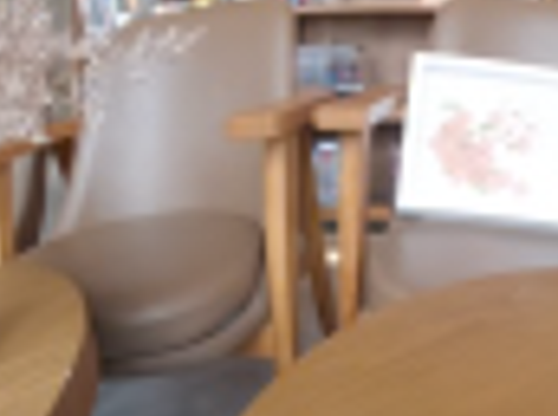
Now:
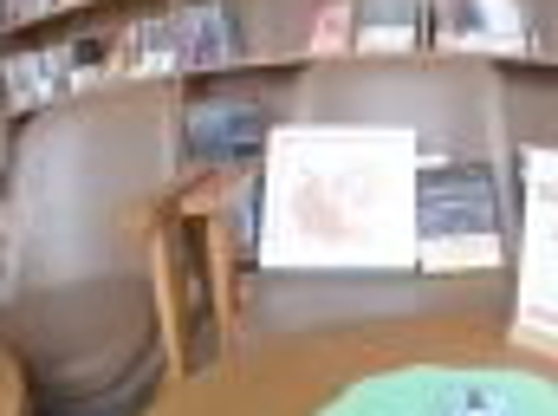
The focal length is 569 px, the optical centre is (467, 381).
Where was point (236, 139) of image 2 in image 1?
[340, 87]
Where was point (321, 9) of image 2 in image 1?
out of view
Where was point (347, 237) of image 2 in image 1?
[499, 185]
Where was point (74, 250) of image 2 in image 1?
[157, 179]
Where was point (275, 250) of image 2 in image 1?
[414, 191]
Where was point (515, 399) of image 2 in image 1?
out of view
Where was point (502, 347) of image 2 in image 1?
out of view
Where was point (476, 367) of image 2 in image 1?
out of view
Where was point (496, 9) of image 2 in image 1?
out of view
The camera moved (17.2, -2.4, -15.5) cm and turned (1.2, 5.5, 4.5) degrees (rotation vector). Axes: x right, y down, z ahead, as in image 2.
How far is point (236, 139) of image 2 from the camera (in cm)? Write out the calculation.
Match in image 1: (340, 87)
Lens distortion: too large to triangulate
Depth by eye ≈ 176.7 cm
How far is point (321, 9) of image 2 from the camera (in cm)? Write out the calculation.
Match in image 1: out of view, so can't triangulate
Depth by eye ≈ 174.7 cm
